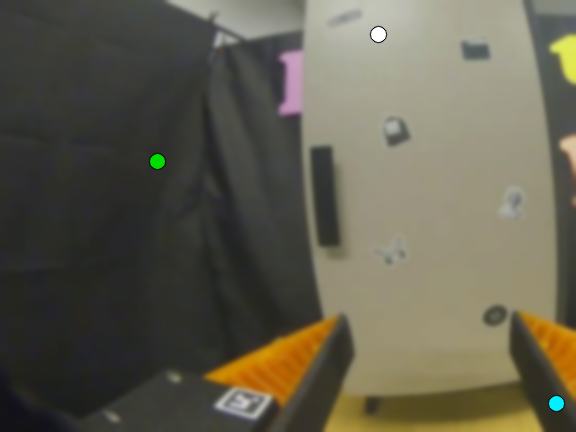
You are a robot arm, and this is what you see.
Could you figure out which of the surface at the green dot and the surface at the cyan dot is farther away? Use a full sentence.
Looking at the surface at the green dot and the surface at the cyan dot, the one further back is the surface at the green dot.
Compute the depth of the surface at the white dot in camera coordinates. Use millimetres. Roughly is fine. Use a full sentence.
The surface at the white dot is at a depth of 386 millimeters.
